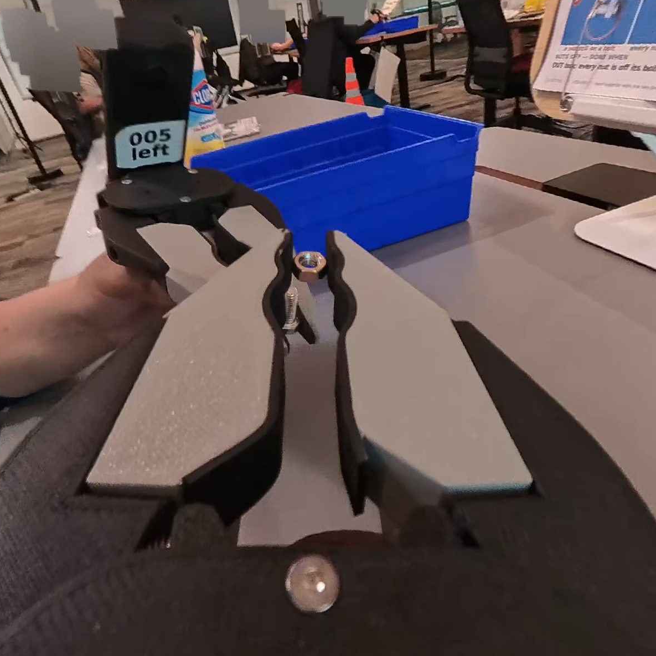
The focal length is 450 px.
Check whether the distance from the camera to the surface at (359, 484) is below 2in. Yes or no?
no
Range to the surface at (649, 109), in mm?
I'd estimate 288mm.
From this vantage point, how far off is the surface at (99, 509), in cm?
Estimated at 6.3cm.
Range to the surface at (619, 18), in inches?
I'd estimate 12.3in.
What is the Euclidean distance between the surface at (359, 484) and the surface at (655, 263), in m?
Roughly 0.394m.
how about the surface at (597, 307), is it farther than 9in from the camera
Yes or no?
yes
